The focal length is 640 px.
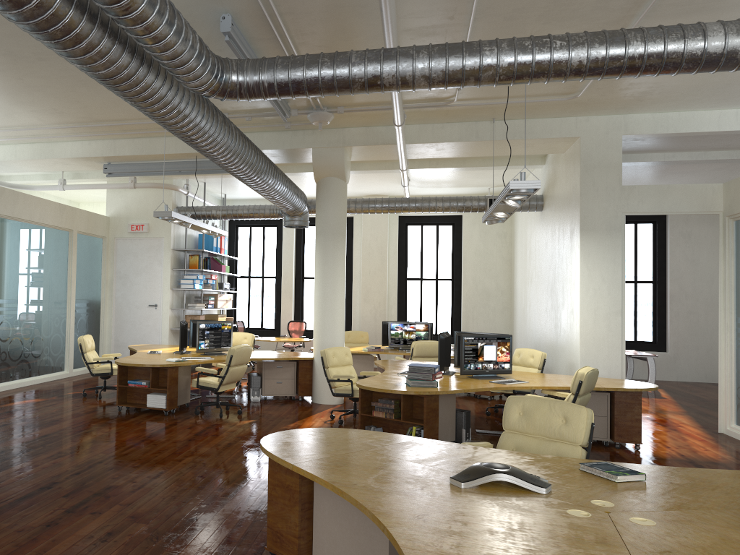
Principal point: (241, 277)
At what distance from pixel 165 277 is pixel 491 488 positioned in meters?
11.6

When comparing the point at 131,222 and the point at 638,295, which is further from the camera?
the point at 638,295

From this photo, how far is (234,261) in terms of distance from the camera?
18.0 m

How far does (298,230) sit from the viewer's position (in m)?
17.6

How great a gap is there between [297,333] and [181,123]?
1095cm

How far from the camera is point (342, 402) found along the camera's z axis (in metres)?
10.5

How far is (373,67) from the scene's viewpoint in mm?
5050

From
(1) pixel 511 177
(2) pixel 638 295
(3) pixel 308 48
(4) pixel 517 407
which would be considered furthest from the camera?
(2) pixel 638 295

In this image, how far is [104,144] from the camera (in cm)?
1132

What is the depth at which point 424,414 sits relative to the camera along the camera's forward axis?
270 inches

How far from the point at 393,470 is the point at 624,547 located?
1.25 m

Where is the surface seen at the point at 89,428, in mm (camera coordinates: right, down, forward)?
(-1923, 1906, 8107)

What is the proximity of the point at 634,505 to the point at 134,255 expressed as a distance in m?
12.5

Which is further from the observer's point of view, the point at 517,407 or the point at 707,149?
the point at 707,149

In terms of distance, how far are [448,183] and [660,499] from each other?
12.3m

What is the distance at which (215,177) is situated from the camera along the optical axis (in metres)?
13.8

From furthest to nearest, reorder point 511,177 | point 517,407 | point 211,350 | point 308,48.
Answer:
1. point 511,177
2. point 211,350
3. point 308,48
4. point 517,407

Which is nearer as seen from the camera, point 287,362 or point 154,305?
point 287,362

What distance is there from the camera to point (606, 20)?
243 inches

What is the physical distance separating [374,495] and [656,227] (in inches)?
612

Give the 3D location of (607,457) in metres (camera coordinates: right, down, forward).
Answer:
(4.09, 2.01, 7.17)

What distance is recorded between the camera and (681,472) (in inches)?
144

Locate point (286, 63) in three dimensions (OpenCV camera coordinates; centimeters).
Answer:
(36, -175, 525)
